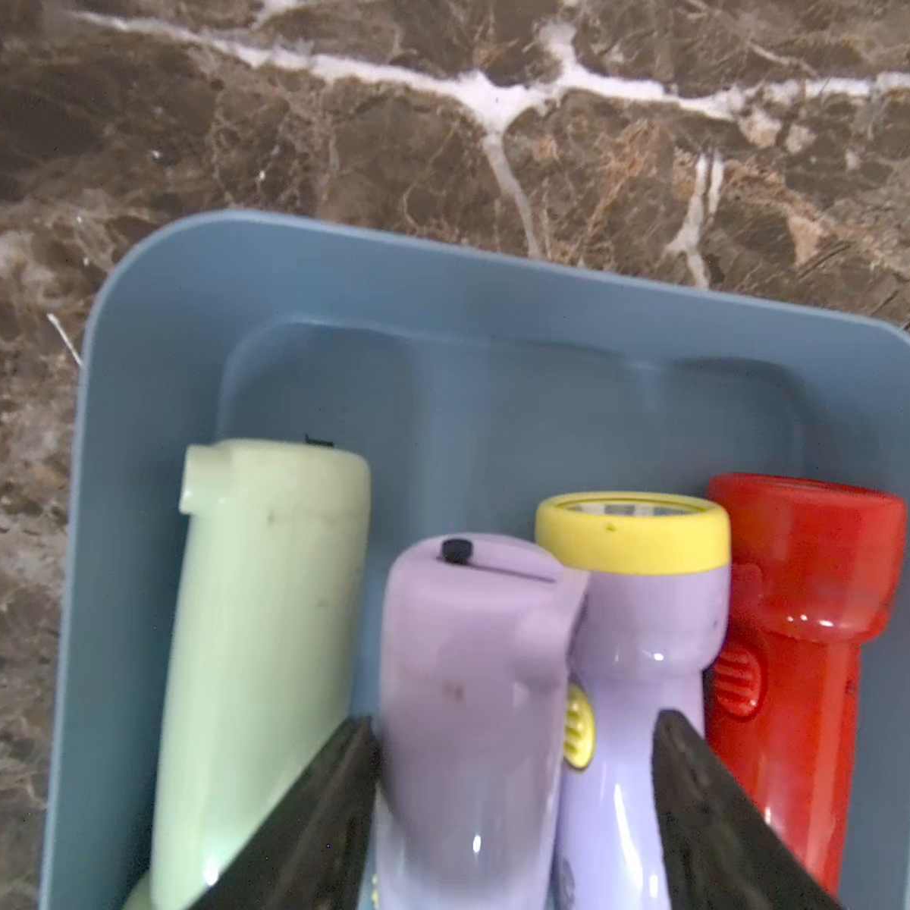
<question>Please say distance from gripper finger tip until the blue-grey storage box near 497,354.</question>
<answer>It measures 8.9 cm.</answer>
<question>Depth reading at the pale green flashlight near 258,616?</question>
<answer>9.8 cm.</answer>
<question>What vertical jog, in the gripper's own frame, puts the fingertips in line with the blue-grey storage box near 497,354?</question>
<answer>The gripper should go 4.7 cm up.</answer>
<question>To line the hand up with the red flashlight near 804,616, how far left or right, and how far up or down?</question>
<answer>Shift it 6.7 cm right and 0.3 cm up.</answer>
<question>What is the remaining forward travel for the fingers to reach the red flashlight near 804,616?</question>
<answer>2.8 cm forward.</answer>
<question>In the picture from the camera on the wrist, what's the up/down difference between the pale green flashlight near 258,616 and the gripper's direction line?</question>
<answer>Go 1.8 cm up.</answer>
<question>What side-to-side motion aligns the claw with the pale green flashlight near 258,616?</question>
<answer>I'd say 4.9 cm left.</answer>
